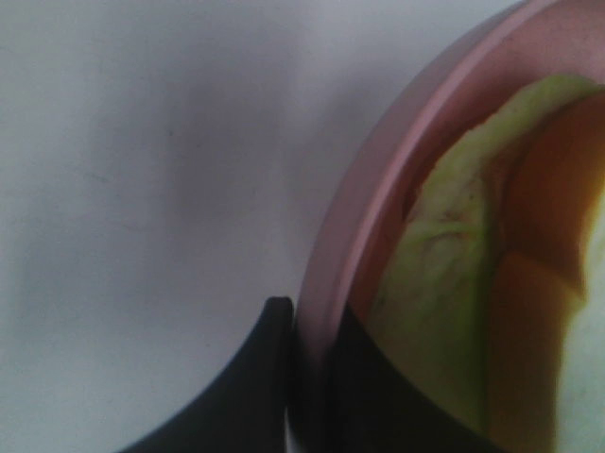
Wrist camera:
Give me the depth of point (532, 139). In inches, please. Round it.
5
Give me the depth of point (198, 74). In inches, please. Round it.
8
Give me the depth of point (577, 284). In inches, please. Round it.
4
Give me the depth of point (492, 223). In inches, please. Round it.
5
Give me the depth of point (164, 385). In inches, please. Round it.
8
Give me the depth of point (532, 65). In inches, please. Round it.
5
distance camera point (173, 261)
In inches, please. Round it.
8
